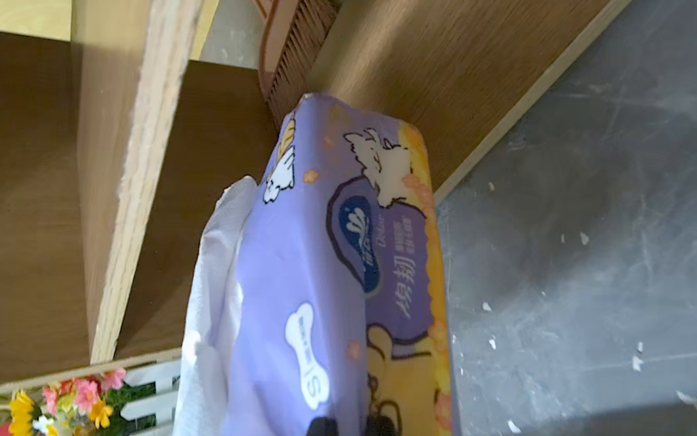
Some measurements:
Has point (661, 53) got more than 0.07 m of space between it and the camera? Return a boolean.
true

What's the camera's distance to point (403, 291), in m? Number only.
0.111

Out of point (579, 232) and point (324, 170), which is closer in?
point (324, 170)

